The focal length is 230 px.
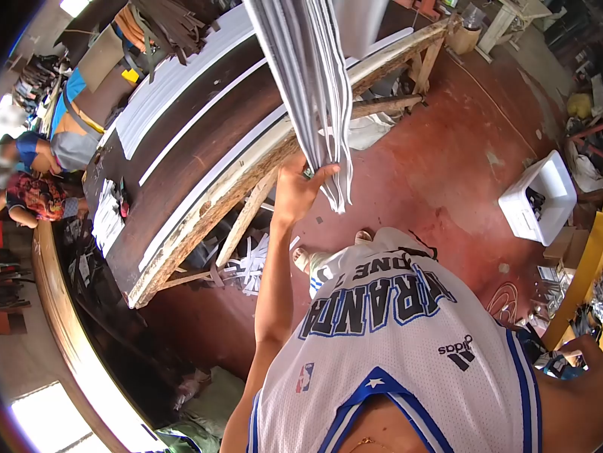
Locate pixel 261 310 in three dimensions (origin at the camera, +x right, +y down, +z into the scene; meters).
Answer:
(-0.072, 0.147, 0.389)

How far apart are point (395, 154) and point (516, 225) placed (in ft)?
3.322

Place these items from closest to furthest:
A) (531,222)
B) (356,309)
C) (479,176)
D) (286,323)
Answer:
(356,309), (286,323), (531,222), (479,176)

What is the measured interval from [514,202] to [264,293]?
5.075 ft

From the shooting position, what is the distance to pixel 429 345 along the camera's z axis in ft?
0.571

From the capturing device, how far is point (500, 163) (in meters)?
1.220

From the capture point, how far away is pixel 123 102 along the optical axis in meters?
0.691

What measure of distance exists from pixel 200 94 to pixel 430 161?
53.20 inches

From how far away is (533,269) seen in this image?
1117 millimetres

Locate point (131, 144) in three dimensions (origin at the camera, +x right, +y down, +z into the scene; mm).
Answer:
(-676, -317, 690)

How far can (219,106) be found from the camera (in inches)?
25.62

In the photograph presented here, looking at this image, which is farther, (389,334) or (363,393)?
(389,334)

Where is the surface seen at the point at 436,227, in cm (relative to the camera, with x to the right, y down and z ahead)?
(85.1, 0.6, 128.5)

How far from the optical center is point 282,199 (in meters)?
0.346

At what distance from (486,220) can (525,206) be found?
1.168 ft

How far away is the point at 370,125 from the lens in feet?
3.919

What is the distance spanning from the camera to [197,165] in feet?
2.132

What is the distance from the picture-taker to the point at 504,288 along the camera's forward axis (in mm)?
1150

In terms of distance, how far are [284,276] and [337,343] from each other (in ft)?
0.529

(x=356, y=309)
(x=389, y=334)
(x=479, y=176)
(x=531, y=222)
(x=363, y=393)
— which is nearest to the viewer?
(x=363, y=393)

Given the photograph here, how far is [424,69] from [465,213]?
94.6cm

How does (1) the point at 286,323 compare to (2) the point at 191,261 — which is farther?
(2) the point at 191,261
